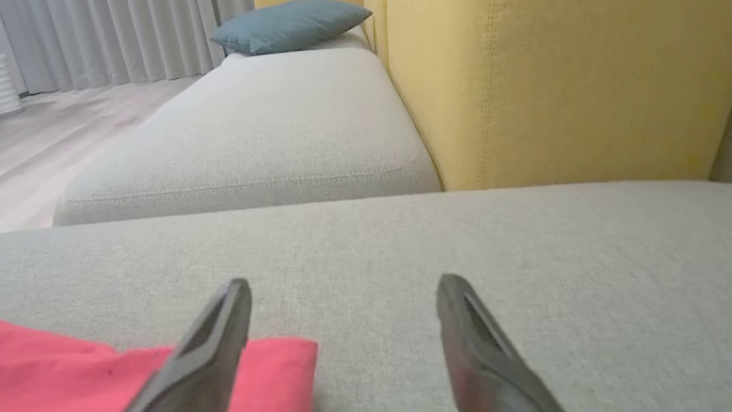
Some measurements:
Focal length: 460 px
| viewer distance to the point at column 218, row 314 | 3.7in |
| dist the point at column 354, row 50 to the point at column 105, row 368 | 56.3in |
| nearest to cam (the point at column 659, row 372|the point at column 354, row 50) | The point at column 659, row 372 |
